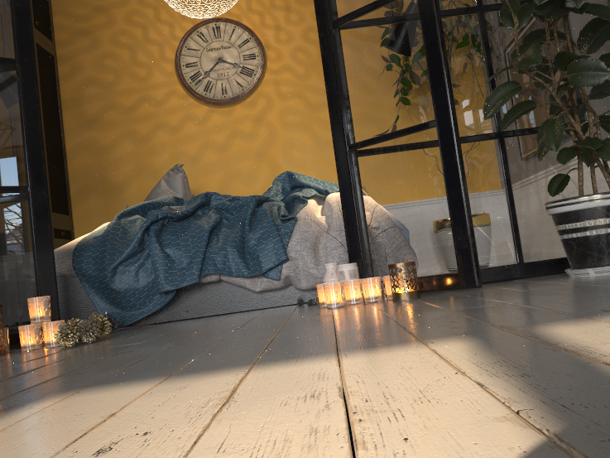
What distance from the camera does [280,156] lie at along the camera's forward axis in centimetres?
588

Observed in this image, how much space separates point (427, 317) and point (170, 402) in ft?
3.13

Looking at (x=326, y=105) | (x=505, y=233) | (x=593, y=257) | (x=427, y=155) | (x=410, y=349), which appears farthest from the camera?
(x=326, y=105)

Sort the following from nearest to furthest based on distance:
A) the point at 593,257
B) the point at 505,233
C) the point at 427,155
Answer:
the point at 593,257, the point at 427,155, the point at 505,233

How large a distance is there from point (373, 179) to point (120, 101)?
11.4ft

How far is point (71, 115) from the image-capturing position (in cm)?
595

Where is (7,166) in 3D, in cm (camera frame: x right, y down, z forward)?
(-124, -26, 312)

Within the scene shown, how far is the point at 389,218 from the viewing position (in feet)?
9.90

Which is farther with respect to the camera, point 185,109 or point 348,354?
point 185,109

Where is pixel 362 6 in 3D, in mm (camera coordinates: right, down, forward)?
(245, -944, 3053)

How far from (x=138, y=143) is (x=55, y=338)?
3.44 meters

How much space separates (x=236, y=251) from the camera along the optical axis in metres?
3.57

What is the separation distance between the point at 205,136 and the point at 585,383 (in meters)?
5.33

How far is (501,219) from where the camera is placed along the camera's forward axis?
3.16 meters

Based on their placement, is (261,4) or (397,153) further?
(261,4)

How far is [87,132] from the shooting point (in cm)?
594

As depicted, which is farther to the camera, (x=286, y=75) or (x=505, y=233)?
(x=286, y=75)

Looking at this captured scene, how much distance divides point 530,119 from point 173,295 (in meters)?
1.85

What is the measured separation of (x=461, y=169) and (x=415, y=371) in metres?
1.82

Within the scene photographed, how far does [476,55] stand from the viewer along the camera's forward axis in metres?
3.20

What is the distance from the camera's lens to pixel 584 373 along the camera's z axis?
826mm

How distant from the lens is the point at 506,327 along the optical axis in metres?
1.39

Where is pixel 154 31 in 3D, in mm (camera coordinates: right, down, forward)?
(-1227, -1607, 5968)
